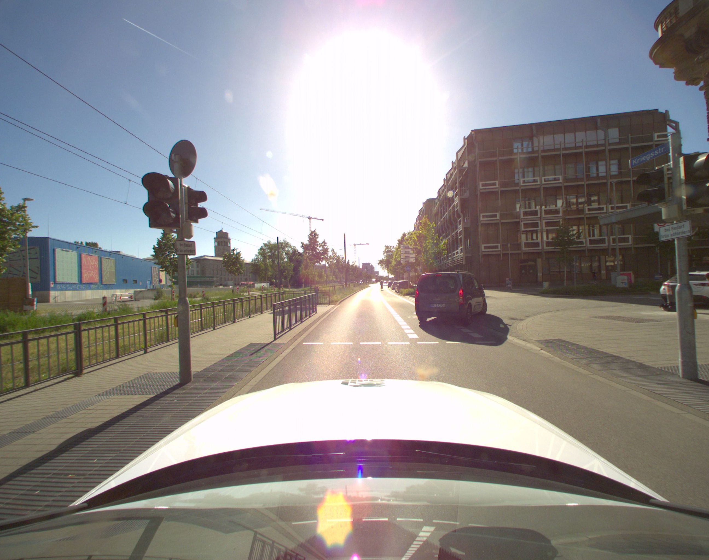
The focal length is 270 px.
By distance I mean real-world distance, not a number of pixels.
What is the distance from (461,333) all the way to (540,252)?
3427 centimetres

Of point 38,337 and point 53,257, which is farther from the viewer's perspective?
point 53,257

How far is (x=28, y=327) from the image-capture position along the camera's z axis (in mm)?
9540

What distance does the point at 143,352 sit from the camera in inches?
248

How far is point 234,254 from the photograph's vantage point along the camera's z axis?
30.3 m

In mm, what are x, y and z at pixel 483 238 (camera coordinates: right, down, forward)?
(16522, -5248, 35379)

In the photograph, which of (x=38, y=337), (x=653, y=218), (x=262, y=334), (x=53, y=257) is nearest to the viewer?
(x=262, y=334)

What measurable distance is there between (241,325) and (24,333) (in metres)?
7.84

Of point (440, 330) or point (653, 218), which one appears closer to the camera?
point (440, 330)

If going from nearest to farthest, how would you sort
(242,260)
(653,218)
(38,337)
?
(653,218), (38,337), (242,260)

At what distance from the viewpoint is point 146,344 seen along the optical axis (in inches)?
276

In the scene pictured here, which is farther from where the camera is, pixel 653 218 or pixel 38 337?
pixel 38 337

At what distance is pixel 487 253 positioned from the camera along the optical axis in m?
34.2

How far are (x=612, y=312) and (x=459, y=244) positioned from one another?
2967 centimetres

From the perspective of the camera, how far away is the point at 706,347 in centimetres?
501

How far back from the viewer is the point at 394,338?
7014mm

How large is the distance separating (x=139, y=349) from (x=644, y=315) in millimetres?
15335

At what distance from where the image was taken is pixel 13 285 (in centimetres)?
1930

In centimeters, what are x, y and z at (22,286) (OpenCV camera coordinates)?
(-2500, 61, 1965)

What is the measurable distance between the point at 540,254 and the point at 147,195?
40.6 m

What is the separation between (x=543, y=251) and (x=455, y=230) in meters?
12.0

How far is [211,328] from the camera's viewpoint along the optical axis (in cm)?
908

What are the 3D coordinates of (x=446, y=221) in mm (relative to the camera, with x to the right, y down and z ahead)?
(15230, -9876, 46368)
